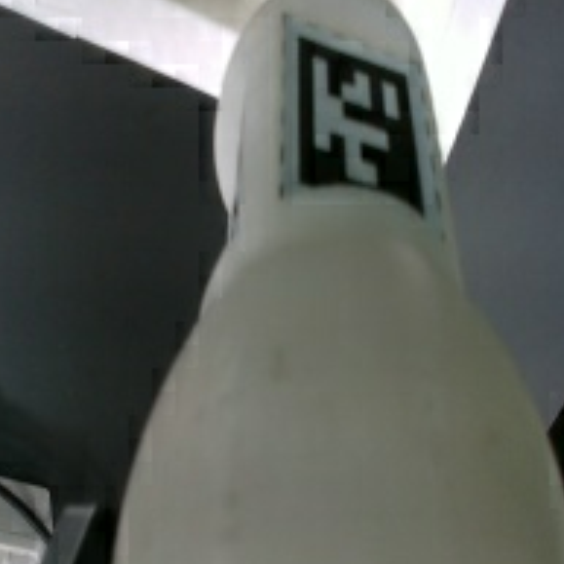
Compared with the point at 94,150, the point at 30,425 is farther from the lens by 10 centimeters.
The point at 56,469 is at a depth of 38 centimeters.
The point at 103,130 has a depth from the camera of 25 centimeters.
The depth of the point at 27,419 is 36 centimeters.
